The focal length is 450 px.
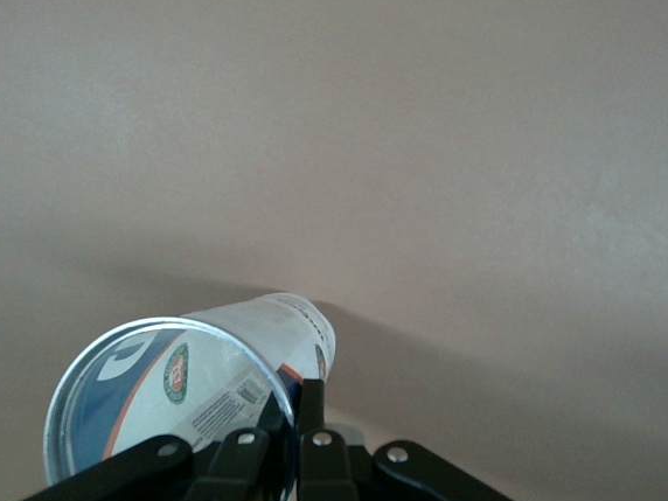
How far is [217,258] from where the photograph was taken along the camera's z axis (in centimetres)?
35.2

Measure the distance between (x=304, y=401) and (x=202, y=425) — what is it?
56mm

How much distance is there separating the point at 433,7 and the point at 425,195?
0.14 metres

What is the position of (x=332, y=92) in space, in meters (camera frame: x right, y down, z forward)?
(-0.001, -0.118, 0.339)

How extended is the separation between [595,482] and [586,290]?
0.14m

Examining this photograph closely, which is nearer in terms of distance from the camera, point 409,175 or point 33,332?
point 409,175

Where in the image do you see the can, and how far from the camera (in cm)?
(218, 376), 19.3 cm

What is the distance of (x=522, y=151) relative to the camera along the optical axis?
12.92 inches

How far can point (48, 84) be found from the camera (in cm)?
35.9

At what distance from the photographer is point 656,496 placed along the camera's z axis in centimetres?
32.9

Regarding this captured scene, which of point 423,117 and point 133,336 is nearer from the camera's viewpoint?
point 133,336

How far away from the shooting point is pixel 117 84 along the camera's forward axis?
1.161 ft

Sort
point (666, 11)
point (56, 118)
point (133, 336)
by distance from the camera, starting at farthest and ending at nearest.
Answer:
point (56, 118)
point (666, 11)
point (133, 336)

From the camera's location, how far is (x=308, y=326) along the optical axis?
23.8 centimetres

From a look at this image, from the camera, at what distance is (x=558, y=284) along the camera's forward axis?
1.082 feet

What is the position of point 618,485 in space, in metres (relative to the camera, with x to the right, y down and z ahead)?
(0.208, 0.172, 0.332)

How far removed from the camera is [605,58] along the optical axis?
1.052 ft

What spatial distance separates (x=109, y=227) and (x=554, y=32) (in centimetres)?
36.6
